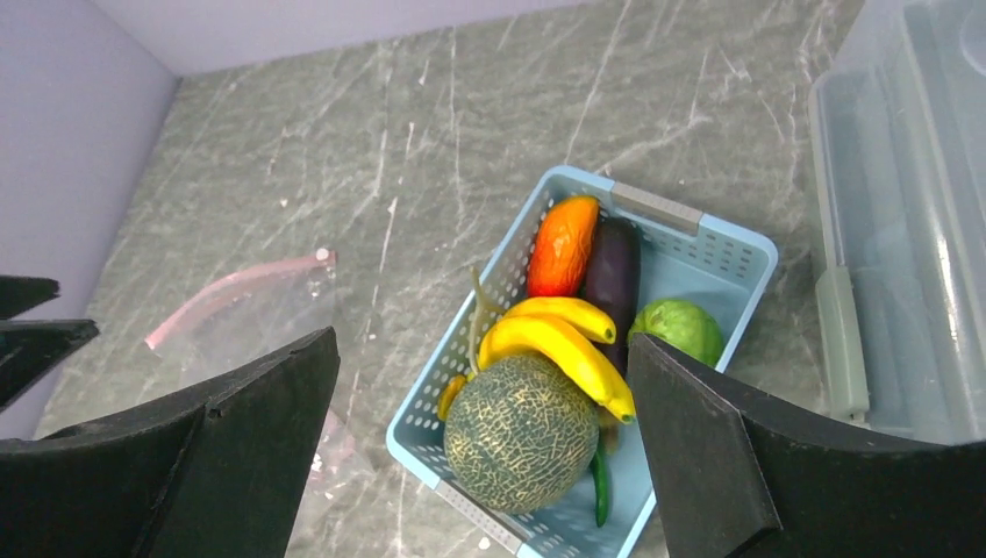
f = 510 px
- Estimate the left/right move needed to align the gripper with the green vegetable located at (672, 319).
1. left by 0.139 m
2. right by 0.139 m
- 2.
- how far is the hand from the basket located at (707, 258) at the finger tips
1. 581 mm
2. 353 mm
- 2.
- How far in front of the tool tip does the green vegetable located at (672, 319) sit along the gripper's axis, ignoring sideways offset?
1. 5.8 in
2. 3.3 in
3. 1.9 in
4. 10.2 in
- 1.
